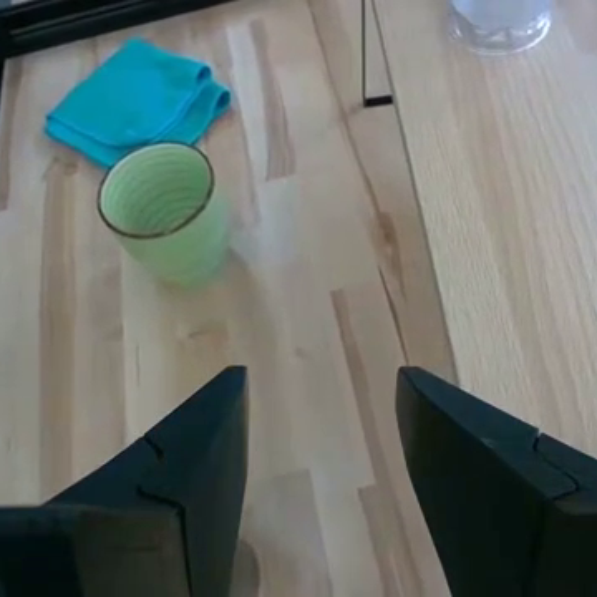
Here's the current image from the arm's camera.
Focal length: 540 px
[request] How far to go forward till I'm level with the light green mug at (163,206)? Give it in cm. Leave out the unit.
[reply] 32.5
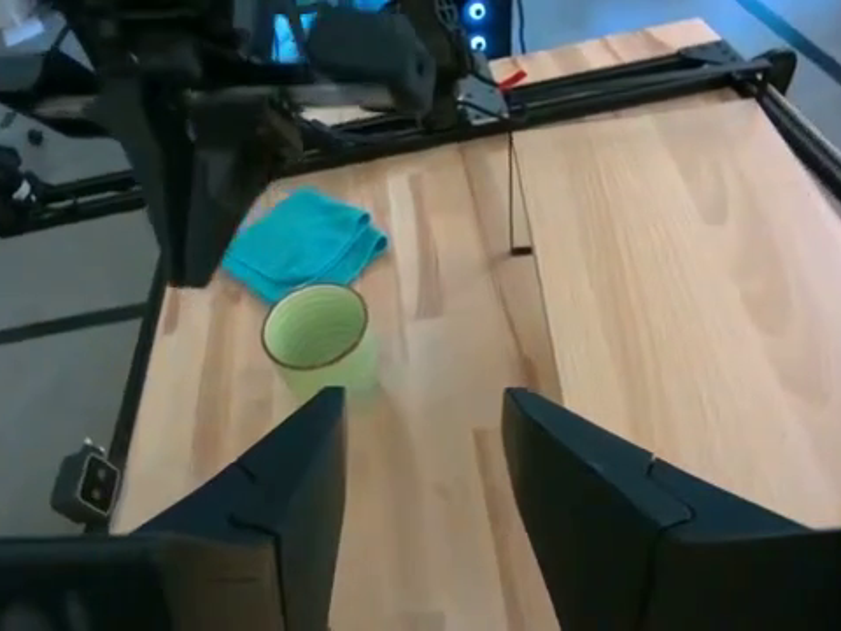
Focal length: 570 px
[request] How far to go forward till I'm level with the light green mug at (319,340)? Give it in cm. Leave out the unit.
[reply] 35.1
